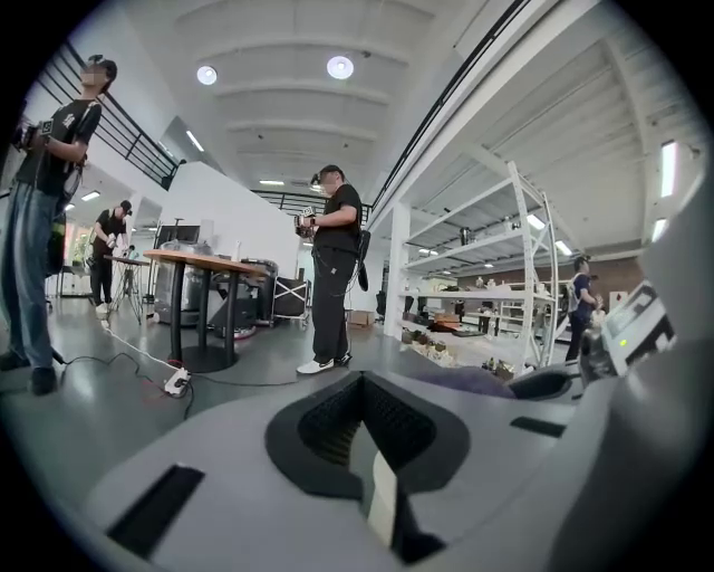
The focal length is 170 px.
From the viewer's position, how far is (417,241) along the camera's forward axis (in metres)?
2.52

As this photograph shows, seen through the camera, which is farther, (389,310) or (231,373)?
(389,310)

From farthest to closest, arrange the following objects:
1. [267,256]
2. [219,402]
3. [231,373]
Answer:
[267,256]
[231,373]
[219,402]

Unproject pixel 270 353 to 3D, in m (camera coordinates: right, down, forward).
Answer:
(-0.818, 0.624, 1.422)

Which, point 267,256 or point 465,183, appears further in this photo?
point 267,256

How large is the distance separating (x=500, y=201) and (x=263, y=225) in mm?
3817

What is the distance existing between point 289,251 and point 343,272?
7.999 feet

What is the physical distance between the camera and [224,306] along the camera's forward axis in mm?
1541

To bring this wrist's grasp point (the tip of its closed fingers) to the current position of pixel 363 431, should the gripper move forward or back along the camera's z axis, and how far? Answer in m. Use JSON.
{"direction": "forward", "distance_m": 0.528}

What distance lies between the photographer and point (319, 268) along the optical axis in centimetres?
121.7

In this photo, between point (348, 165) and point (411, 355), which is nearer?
point (411, 355)

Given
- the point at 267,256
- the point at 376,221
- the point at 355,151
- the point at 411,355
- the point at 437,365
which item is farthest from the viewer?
the point at 355,151

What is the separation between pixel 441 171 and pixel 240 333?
10.593 feet

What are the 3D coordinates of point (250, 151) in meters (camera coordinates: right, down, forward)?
(-4.019, -5.104, 4.650)

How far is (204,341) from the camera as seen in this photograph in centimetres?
116.9

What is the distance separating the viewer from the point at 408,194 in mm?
2550

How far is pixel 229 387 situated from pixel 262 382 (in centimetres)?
21.5

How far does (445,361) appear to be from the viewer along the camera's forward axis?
5.849 ft

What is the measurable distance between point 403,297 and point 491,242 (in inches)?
66.37

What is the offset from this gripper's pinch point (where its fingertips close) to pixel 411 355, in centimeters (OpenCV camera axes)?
(59.3, 71.9, 166.3)

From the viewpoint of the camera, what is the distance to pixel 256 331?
2.06m

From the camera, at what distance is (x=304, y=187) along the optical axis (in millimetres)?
6897

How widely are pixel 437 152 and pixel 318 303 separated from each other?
217.6 centimetres

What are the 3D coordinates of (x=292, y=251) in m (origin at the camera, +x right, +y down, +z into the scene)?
(-1.310, -0.715, 3.245)

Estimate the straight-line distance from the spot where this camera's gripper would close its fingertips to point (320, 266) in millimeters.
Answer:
1159

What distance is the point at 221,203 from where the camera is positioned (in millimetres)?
2879

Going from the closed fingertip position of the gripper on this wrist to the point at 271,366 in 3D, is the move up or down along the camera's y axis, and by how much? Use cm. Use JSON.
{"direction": "down", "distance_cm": 57.2}
